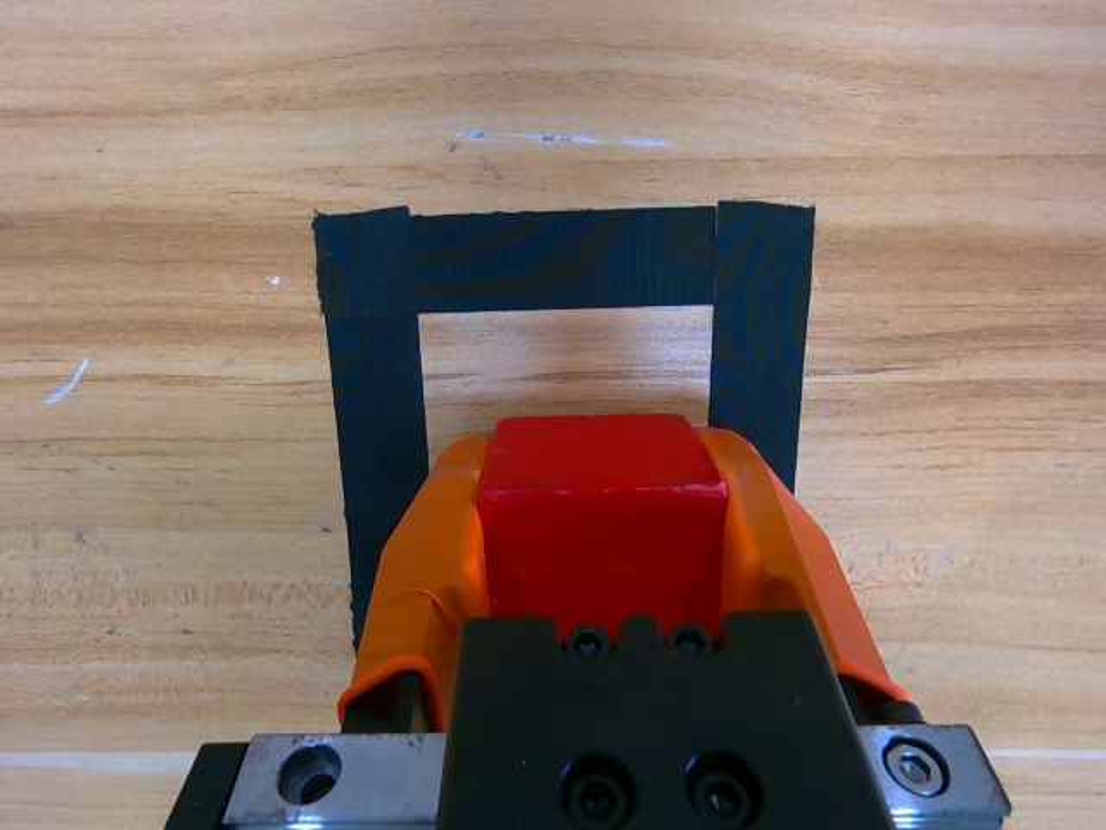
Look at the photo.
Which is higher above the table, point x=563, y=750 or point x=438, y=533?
point x=563, y=750
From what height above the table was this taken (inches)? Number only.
5.7
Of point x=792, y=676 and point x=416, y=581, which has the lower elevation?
point x=416, y=581
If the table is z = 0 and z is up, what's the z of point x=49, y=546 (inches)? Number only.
0.0
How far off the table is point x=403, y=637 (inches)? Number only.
2.6
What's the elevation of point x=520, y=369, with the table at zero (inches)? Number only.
0.0
